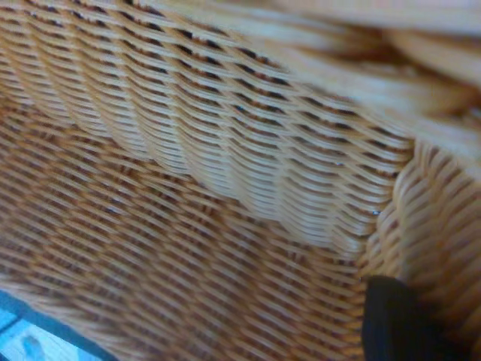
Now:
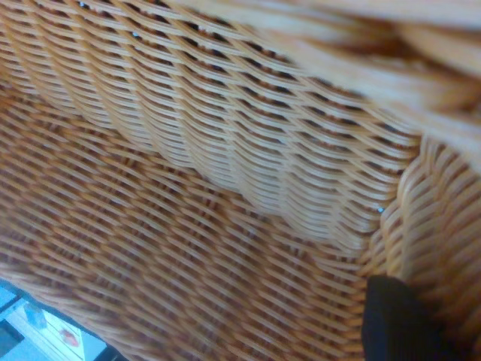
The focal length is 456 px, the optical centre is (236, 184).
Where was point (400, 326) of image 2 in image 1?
on the gripper
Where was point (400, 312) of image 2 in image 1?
on the gripper
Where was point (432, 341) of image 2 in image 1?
on the gripper
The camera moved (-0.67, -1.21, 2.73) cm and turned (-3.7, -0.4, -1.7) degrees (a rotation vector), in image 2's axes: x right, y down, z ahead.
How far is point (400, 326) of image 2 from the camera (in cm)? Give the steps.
Match in image 1: it moves with the camera, so can't triangulate
Depth ≈ 9.6 cm
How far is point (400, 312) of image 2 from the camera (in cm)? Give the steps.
Match in image 1: it moves with the camera, so can't triangulate
Depth ≈ 10.2 cm
